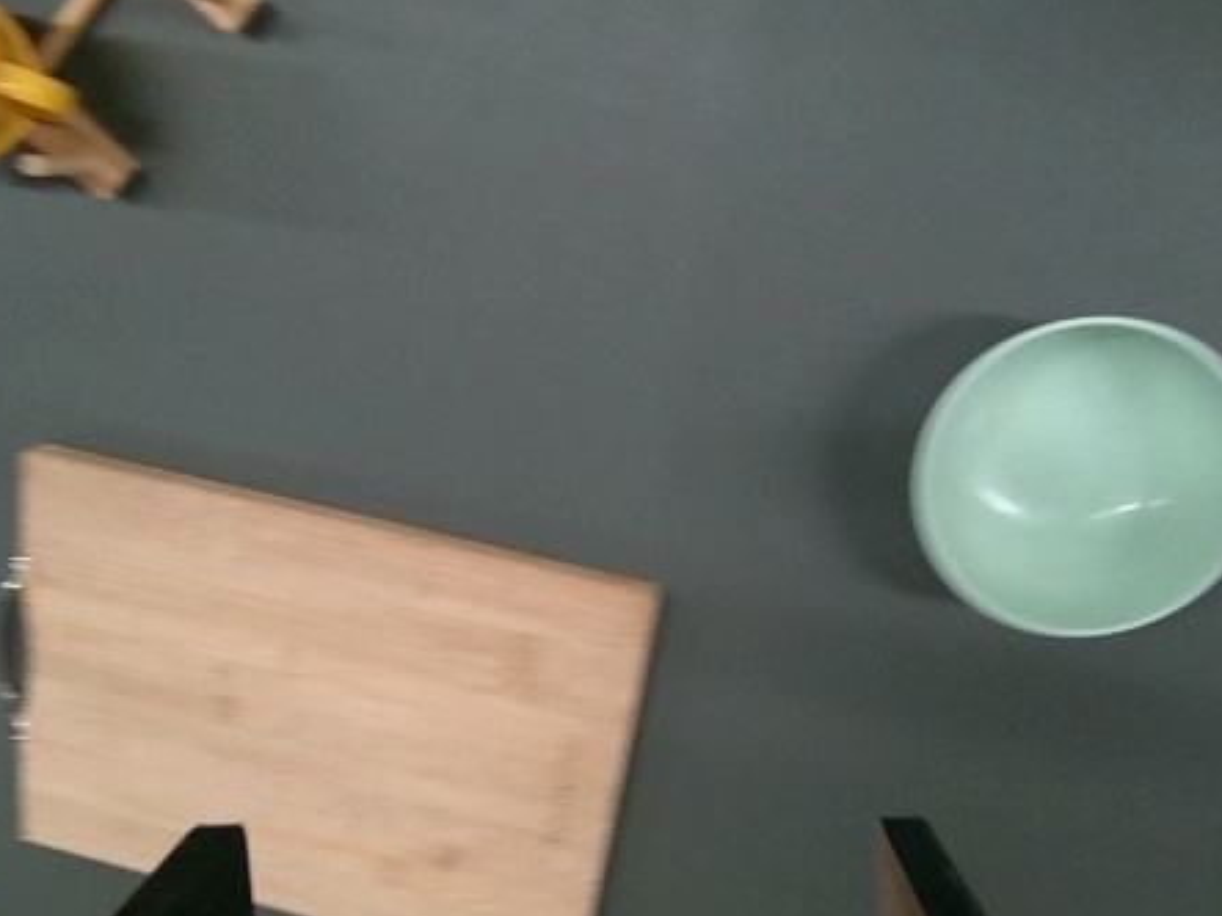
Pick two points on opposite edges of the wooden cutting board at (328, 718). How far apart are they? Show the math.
Real size ≈ 33.2 cm
Opposite edges: (25, 649), (622, 786)
Apparent size = √((622 − 25)² + (786 − 649)²) = 613 px
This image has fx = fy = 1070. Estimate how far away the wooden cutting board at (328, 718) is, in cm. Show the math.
Depth = focal length × real size / apparent size = 1070 × 33.2 / 613 = 58.0 cm
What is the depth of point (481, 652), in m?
0.536
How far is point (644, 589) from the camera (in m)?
0.521
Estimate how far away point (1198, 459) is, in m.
0.442
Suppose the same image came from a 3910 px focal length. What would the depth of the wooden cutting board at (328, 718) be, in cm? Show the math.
Depth = focal length × real size / apparent size = 3910 × 33.2 / 613 = 211.8 cm
